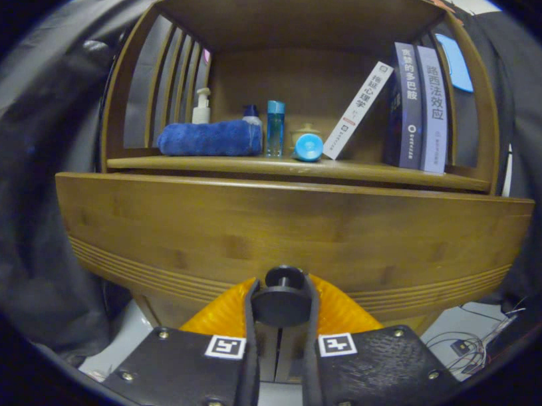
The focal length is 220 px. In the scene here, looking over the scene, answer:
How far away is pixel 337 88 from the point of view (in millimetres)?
474

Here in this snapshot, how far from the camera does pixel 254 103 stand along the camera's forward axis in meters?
0.518

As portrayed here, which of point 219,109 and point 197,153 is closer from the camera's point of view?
point 197,153

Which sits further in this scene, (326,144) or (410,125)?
(326,144)

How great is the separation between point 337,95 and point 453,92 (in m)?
0.310

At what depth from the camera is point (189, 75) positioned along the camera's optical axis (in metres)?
0.421

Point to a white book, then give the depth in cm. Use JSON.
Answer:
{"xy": [358, 110], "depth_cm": 33.2}

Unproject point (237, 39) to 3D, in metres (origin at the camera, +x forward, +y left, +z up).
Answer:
(0.405, 0.100, 0.486)

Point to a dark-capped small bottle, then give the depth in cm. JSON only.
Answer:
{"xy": [251, 113], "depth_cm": 48.0}

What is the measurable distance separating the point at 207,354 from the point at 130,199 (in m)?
0.148

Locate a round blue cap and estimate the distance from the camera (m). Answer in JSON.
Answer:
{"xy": [309, 146], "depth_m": 0.225}

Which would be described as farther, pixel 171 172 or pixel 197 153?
pixel 197 153

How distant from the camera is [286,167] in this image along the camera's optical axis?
8.40 inches

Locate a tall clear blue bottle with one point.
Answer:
(274, 127)

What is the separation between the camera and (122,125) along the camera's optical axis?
0.263 m

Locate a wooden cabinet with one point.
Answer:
[292, 228]

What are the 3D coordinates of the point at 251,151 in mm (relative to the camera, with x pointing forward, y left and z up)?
(347, 33, 97)

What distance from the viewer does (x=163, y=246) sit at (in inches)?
6.34

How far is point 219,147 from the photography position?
32.3cm

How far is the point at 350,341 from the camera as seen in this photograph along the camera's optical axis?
6.2 centimetres

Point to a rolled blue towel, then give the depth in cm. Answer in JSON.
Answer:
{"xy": [211, 138], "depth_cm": 31.4}

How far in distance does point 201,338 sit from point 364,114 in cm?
40.3

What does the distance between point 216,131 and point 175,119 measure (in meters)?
0.177
